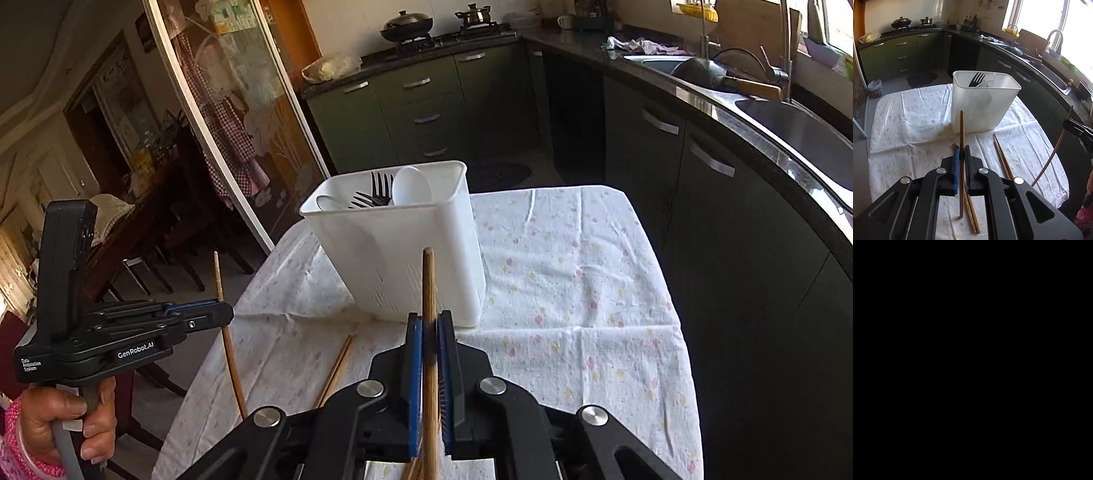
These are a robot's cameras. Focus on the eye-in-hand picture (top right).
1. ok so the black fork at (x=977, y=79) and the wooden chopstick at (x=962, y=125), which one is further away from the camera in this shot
The black fork is the farther one.
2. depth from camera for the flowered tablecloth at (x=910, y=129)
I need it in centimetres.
I'd say 28 centimetres.
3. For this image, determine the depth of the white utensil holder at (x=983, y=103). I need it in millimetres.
It's about 234 millimetres away.
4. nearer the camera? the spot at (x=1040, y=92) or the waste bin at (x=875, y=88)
I'd say the spot at (x=1040, y=92).
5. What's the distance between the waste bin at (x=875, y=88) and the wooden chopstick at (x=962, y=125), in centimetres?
I get 169 centimetres.
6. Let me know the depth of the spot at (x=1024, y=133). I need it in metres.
Depth: 0.37 metres.
